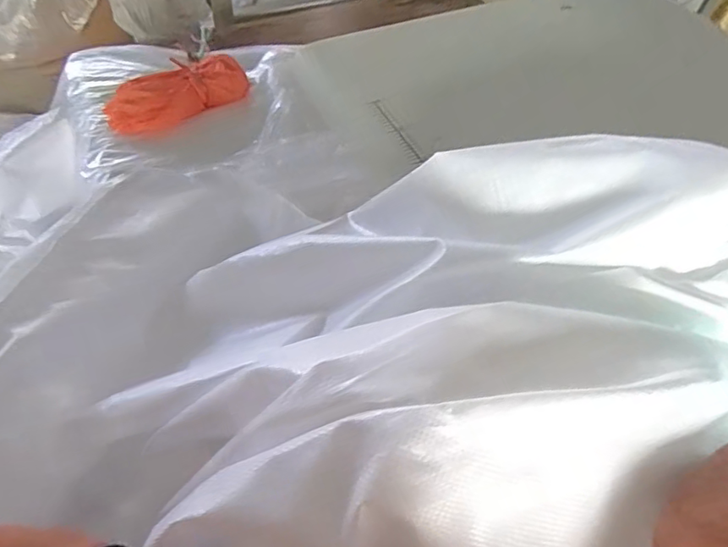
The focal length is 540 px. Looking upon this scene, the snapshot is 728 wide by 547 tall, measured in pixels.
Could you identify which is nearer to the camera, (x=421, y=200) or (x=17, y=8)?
(x=421, y=200)

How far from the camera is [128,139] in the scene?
0.87 metres

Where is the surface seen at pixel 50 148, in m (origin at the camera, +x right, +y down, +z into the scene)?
(-0.556, -0.221, 0.915)

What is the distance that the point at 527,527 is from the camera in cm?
26.9

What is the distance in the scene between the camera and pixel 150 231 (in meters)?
0.65

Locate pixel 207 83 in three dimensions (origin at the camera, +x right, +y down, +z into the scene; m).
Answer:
(-0.273, -0.330, 0.916)

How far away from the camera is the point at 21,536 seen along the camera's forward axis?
309 millimetres

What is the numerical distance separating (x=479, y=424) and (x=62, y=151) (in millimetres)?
922

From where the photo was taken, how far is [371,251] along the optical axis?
440 mm

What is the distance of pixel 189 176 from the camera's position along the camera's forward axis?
76.2 cm

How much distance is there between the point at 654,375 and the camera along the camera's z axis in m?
0.31

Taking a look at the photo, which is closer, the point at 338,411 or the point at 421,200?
the point at 338,411

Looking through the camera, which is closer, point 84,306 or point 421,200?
point 421,200

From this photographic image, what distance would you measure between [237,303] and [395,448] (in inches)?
12.79

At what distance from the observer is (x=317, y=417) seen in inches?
11.85

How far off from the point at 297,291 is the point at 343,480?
9.97 inches

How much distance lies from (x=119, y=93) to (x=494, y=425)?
2.870 feet

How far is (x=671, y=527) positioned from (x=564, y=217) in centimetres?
20.8

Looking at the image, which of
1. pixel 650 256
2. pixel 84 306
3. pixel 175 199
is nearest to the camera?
pixel 650 256

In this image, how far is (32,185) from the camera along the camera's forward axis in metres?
0.93

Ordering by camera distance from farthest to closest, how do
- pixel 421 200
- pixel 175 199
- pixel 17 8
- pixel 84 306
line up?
pixel 17 8
pixel 175 199
pixel 84 306
pixel 421 200

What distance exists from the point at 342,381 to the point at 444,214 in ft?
0.60

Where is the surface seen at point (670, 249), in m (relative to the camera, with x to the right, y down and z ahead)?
(0.214, -0.017, 0.392)
